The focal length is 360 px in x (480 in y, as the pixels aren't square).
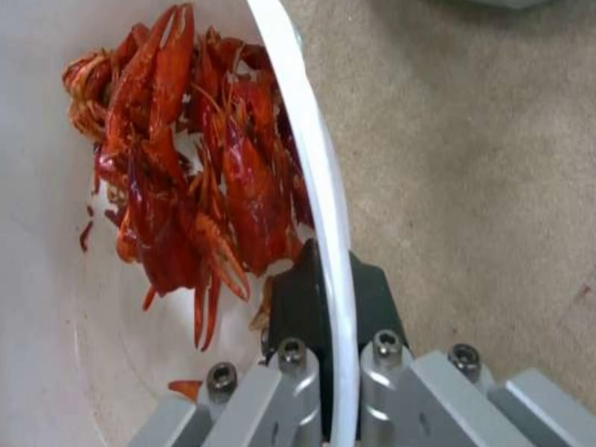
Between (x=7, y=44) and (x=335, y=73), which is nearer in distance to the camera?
(x=7, y=44)

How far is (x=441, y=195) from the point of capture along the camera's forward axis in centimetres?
73.2

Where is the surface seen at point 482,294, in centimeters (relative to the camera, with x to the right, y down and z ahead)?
(35.7, 10.4, 70.4)

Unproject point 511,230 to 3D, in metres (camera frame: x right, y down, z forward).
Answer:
(0.397, 0.010, 0.679)

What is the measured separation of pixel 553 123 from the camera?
2.124 ft

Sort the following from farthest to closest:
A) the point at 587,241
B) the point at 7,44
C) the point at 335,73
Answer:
the point at 335,73 > the point at 587,241 > the point at 7,44

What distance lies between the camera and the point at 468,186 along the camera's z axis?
710mm

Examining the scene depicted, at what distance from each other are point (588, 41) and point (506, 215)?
9.95 inches

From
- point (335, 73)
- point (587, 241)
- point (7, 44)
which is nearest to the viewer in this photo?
point (7, 44)

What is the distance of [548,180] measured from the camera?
0.65 m

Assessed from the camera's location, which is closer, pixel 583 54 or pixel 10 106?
pixel 10 106

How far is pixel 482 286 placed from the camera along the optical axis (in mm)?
704

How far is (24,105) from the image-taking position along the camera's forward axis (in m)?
0.19

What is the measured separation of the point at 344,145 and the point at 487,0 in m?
0.33

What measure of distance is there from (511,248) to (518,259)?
0.70 inches

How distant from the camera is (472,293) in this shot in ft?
2.33

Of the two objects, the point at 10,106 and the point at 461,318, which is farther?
the point at 461,318

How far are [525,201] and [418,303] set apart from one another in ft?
0.81

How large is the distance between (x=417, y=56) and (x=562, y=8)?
0.24 metres

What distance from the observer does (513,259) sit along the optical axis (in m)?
0.68

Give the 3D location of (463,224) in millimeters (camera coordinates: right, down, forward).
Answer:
(325, 2, 714)

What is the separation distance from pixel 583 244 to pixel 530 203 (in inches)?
3.79

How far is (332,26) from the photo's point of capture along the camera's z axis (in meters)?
0.82
